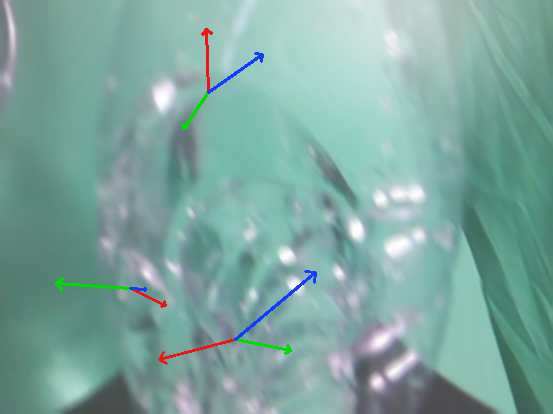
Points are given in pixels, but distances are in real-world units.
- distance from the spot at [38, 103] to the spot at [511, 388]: 43.1 centimeters
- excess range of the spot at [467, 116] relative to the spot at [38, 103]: 21.1 centimeters
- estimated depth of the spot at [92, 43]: 19.0 centimeters
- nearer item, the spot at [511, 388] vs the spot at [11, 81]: the spot at [11, 81]
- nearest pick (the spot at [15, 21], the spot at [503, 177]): the spot at [15, 21]
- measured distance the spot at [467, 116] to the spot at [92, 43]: 31.2 centimeters
